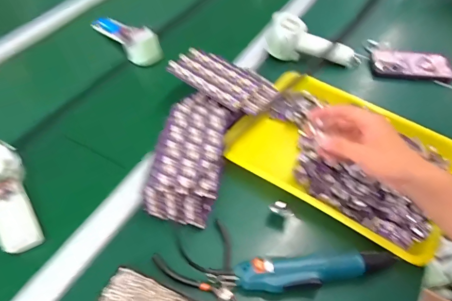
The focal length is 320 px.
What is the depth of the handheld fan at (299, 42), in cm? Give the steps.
Edge pixels: (268, 23), (359, 64)
Actual size ≈ 19.8 cm
Apparent size = √((359 - 268)² + (64 - 23)²) = 100 px
Depth = focal length · actual size / apparent size = 320 · 19.8 / 100 = 63.4 cm
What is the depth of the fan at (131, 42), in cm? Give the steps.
Edge pixels: (100, 18), (153, 65)
Actual size ≈ 15.1 cm
Apparent size = √((153 - 100)² + (65 - 18)²) = 71 px
Depth = focal length · actual size / apparent size = 320 · 15.1 / 71 = 68.1 cm
